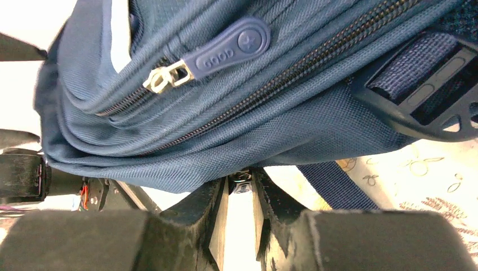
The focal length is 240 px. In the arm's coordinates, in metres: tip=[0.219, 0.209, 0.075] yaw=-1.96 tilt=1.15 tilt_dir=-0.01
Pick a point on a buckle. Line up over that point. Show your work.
Buckle: pixel (429, 91)
Spot straight below the gripper: (240, 168)
Gap right in the picture ≈ 0.096 m
Gap up in the picture ≈ 0.024 m
Picture right, in the arm's axes = (cos(yaw), sin(yaw)) = (cos(-1.96), sin(-1.96)) = (-0.379, -0.925)
Picture up, in the arm's axes = (-sin(yaw), cos(yaw)) = (0.925, -0.379)
Move = gap right × picture right + gap up × picture up = 0.096 × (-0.379, -0.925) + 0.024 × (0.925, -0.379) = (-0.014, -0.098) m
New position = tip + move = (0.219, 0.209) + (-0.014, -0.098) = (0.205, 0.111) m
Length of the move = √((-0.014)² + (-0.098)²) = 0.099 m
Lined up already (within 0.02 m)? 0.099 ≥ 0.02, so no
